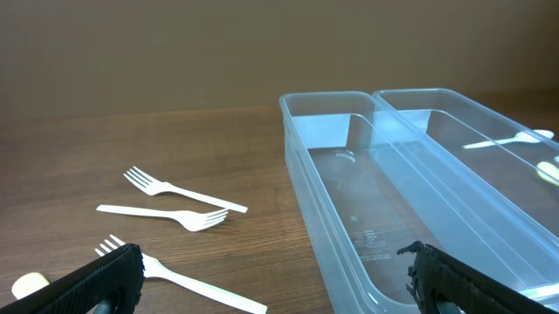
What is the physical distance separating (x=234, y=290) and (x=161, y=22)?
1.498ft

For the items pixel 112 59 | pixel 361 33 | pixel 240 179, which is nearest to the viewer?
pixel 240 179

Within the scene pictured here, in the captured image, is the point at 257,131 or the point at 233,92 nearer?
the point at 257,131

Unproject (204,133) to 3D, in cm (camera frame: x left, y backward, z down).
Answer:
(13.5, -50.3, -4.4)

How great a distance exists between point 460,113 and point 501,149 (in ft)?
0.26

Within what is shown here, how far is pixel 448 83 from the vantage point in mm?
675

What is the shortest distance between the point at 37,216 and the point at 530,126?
31.91 inches

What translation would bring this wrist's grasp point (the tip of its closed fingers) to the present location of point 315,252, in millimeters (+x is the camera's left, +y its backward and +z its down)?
(-36, -192, 62)

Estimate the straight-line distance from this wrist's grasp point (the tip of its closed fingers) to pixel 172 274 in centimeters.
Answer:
21.2

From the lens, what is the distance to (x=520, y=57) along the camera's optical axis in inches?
26.50

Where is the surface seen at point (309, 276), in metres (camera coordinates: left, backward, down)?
(-0.027, -0.268, 0.113)

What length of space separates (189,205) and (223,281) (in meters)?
0.12

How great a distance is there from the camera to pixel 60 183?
381 millimetres

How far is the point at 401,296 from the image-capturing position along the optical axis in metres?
0.25

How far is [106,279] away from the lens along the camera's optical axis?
0.250 ft

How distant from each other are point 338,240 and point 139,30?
1.627 feet

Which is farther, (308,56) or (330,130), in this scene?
(308,56)

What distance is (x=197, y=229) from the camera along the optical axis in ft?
1.03

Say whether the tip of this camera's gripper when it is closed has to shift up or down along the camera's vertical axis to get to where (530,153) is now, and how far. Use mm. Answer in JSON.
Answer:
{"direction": "up", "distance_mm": 38}

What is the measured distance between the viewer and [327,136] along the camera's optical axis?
43.5 cm

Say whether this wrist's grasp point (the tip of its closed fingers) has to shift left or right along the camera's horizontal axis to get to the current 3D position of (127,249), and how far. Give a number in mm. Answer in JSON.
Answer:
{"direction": "left", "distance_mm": 46}

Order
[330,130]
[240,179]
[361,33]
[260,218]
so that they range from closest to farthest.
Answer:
[260,218], [240,179], [330,130], [361,33]

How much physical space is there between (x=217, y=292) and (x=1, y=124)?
0.56 m

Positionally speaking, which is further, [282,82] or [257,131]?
[282,82]

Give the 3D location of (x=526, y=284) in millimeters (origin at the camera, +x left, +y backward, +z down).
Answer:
(-192, -220, 99)

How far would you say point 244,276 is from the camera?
10.52 inches

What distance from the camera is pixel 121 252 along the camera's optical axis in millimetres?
84
